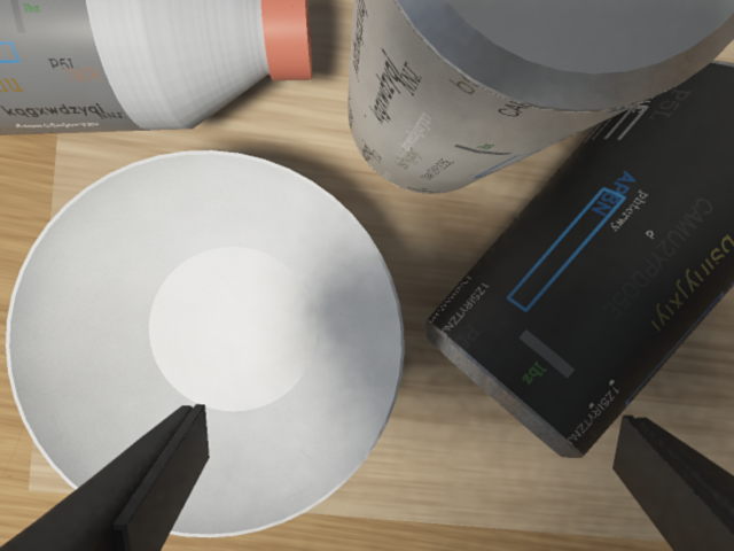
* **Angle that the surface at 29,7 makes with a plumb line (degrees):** 77
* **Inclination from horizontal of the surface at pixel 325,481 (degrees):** 64
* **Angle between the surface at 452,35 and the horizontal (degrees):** 45
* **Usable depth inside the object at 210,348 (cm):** 3
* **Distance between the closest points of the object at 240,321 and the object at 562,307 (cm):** 1
